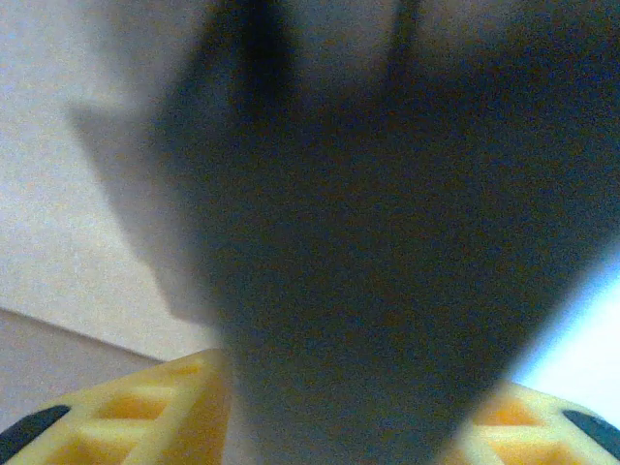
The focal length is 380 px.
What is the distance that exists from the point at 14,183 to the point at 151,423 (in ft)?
0.67

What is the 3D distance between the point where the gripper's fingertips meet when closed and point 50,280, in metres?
0.16

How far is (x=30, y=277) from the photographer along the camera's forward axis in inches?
7.32

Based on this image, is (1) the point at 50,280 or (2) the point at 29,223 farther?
(2) the point at 29,223

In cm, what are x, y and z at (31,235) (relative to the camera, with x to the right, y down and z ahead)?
(-14.8, 0.2, 20.2)

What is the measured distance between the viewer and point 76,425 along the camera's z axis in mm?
59

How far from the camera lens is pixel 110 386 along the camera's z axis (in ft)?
0.23

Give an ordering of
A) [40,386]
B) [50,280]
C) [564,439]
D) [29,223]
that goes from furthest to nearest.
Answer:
[29,223] > [50,280] > [40,386] > [564,439]

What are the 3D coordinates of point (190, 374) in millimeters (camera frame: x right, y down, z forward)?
(-24, 29, 78)

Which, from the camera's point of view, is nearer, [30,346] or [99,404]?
[99,404]

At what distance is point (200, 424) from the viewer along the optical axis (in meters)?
0.07

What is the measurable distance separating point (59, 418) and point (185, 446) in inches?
0.81

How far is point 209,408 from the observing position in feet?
0.25

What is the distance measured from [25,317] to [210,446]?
14.4 centimetres

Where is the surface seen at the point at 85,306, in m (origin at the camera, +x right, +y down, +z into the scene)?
(-0.104, 0.035, 0.177)

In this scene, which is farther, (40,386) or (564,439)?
(40,386)

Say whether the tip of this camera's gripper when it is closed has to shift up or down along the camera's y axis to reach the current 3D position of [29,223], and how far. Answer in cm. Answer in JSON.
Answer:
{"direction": "up", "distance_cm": 3.9}

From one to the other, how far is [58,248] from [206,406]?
0.17 m

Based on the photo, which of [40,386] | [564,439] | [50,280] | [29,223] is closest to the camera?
[564,439]

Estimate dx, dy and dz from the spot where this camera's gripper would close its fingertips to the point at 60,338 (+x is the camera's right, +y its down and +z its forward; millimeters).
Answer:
(-110, 13, 71)

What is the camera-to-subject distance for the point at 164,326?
6.77 inches

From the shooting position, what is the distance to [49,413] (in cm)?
6.2

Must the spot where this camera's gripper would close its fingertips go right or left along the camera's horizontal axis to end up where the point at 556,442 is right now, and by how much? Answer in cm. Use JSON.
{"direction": "right", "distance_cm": 3.6}

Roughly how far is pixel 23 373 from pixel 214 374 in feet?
0.41

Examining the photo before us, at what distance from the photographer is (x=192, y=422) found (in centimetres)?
6.6

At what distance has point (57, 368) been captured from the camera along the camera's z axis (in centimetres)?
15.6
